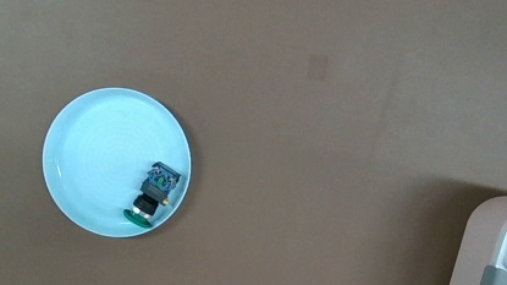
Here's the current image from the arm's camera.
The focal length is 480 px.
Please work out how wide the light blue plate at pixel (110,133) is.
18.4 centimetres
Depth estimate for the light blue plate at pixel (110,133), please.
59.3 centimetres
